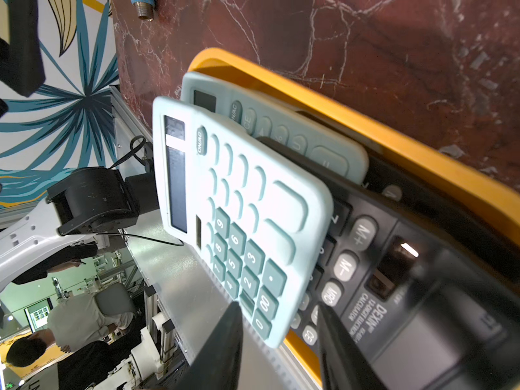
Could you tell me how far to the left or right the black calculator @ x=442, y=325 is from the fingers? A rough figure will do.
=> About 7 centimeters to the right, I think.
